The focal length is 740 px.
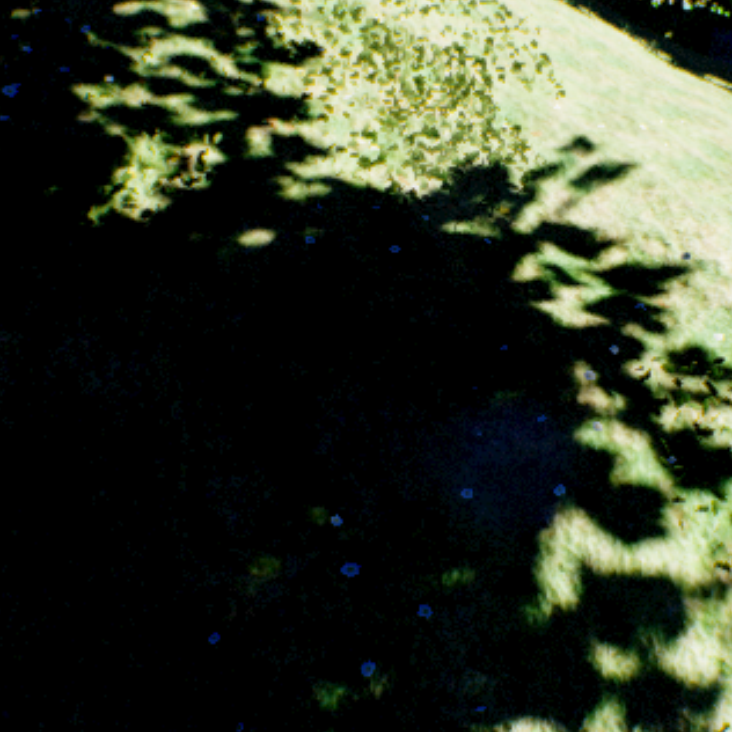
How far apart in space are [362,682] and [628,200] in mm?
4560

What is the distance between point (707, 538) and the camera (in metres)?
4.13

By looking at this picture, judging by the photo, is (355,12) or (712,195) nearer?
(712,195)

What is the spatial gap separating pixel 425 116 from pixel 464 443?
3583mm

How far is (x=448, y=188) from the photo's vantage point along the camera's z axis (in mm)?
6290

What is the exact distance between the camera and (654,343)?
5.06 meters

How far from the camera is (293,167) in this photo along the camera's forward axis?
246 inches

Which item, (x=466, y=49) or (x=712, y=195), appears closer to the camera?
(x=712, y=195)

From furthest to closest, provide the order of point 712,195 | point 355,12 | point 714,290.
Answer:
point 355,12, point 712,195, point 714,290

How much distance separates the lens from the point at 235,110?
21.8ft

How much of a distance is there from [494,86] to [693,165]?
7.44ft

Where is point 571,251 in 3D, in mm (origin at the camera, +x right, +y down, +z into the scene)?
(1742, -977, 6010)

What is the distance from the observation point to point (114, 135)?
20.3ft

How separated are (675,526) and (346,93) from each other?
501 cm

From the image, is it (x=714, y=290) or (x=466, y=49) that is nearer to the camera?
(x=714, y=290)

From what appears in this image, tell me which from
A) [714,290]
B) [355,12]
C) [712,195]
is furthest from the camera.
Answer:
[355,12]

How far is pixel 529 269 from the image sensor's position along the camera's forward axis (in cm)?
571

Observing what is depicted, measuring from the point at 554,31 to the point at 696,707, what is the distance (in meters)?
8.89

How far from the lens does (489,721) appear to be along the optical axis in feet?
11.6

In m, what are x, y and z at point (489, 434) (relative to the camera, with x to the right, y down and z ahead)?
(0.81, 0.42, 4.70)

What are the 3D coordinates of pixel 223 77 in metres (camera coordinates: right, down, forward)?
(-1.28, -2.69, 6.92)

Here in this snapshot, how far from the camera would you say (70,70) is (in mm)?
6603

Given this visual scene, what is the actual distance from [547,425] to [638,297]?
1.54m
